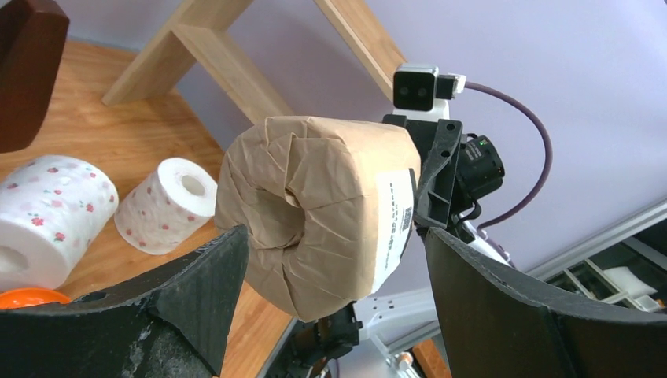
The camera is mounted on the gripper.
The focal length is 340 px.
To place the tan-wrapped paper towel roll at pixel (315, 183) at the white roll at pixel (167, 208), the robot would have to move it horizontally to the left in the image.
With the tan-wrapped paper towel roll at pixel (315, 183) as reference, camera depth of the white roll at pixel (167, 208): farther.
